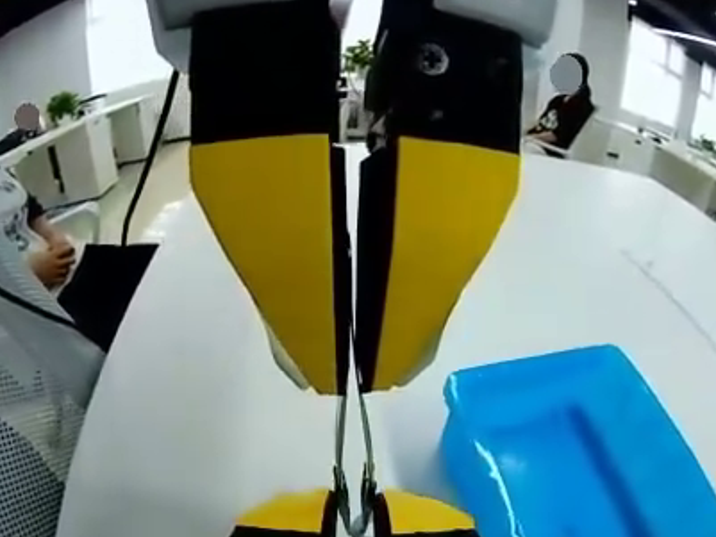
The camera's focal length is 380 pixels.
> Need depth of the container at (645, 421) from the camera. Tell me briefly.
Looks like 153 mm.
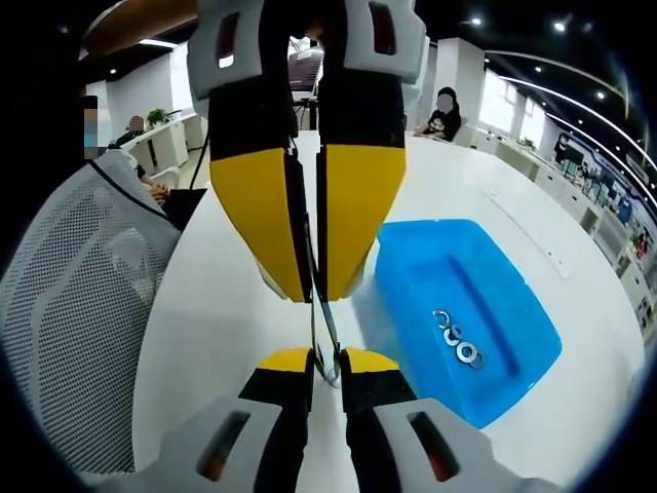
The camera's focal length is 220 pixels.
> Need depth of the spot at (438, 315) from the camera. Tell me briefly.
Looks like 170 mm.
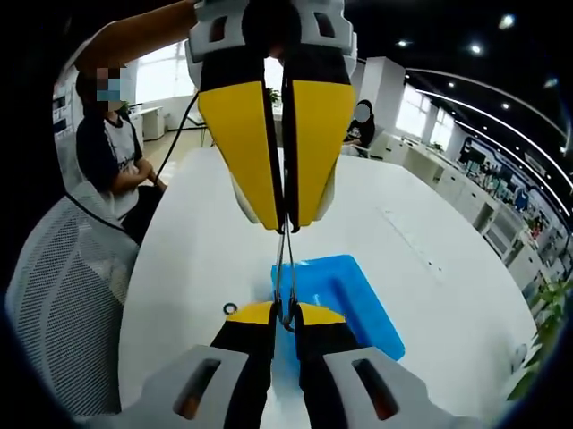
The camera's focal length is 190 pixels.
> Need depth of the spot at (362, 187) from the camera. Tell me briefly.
Looks like 606 mm.
